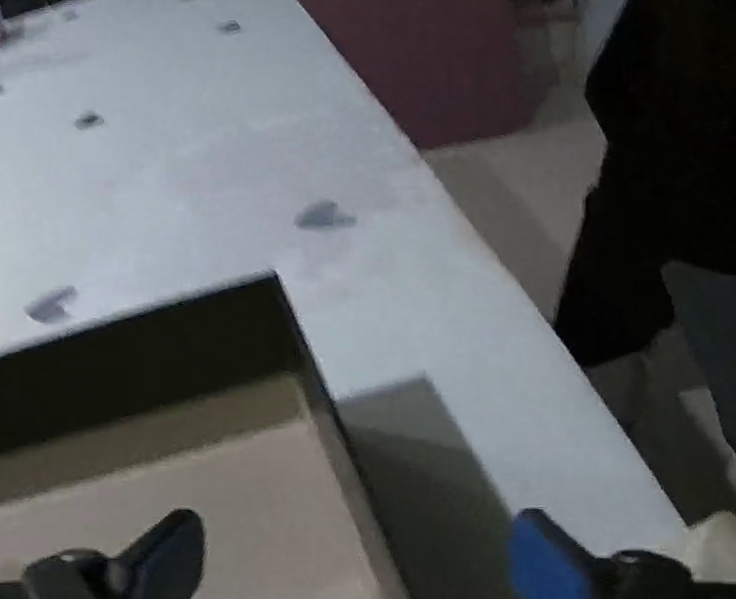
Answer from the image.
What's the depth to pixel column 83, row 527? 23.3 centimetres
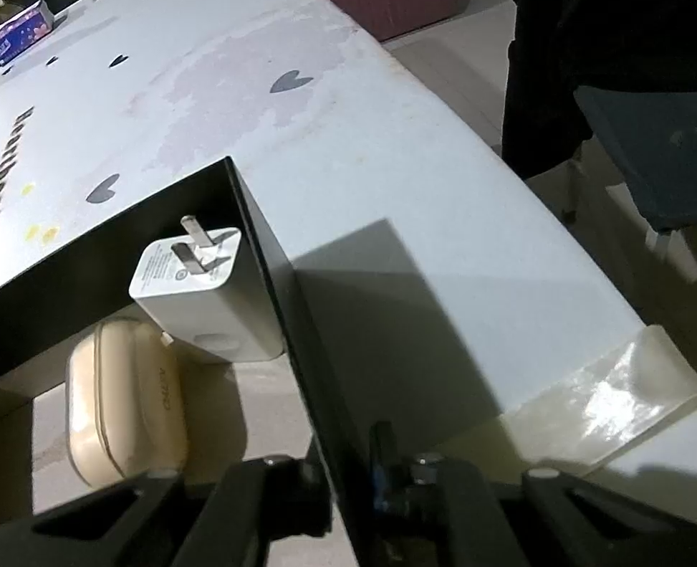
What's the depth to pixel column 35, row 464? 21.2 centimetres
